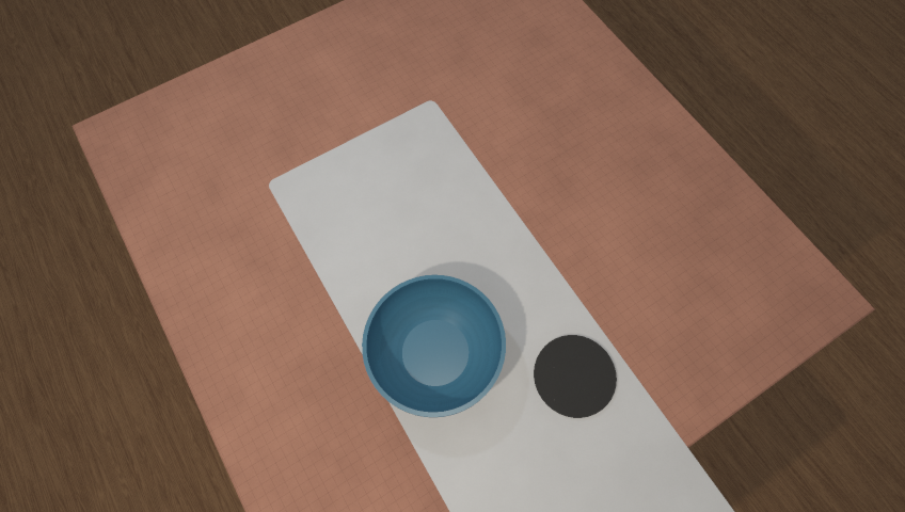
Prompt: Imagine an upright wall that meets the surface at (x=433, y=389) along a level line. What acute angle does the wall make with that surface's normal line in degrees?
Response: 30

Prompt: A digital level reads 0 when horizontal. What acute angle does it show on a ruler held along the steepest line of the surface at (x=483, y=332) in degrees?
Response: 46

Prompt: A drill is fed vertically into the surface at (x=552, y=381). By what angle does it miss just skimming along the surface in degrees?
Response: 90

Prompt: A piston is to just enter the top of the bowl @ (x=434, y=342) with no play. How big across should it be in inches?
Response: 5.2

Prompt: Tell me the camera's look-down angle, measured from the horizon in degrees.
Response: 68

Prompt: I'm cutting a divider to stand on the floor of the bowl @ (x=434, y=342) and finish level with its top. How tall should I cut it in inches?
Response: 1.8

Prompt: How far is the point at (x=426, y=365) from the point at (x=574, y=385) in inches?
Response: 6.1

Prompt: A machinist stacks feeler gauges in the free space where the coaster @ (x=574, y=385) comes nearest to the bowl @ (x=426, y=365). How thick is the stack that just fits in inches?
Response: 1.8

